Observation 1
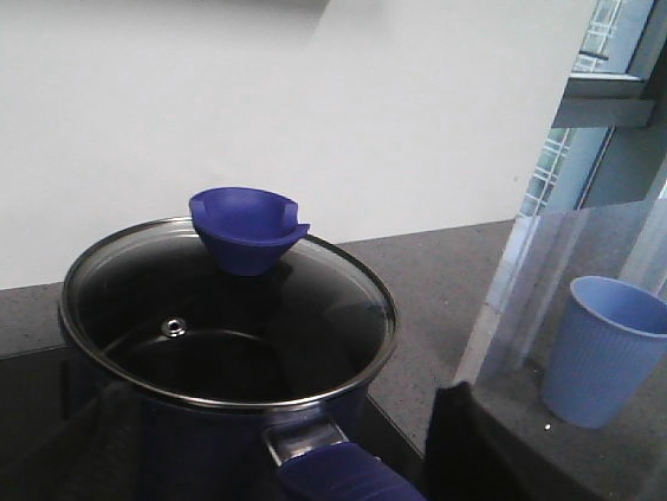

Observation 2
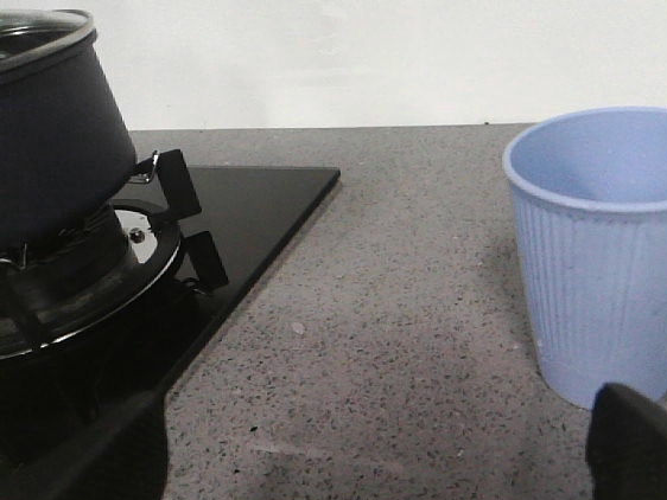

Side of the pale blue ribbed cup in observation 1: right.
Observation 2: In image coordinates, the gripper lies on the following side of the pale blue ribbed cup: left.
